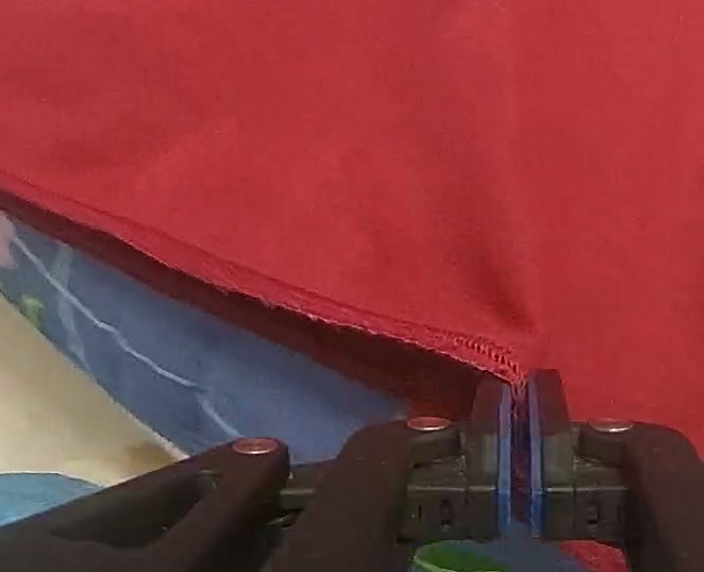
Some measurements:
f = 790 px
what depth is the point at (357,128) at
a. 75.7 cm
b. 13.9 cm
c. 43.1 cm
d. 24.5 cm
d
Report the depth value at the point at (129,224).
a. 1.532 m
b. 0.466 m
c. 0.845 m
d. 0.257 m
d
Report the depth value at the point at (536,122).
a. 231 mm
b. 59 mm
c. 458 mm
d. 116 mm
a
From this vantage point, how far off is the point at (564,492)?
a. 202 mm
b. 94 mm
b
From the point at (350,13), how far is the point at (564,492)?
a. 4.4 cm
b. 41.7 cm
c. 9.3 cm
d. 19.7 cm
d
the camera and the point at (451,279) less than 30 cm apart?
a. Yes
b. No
a
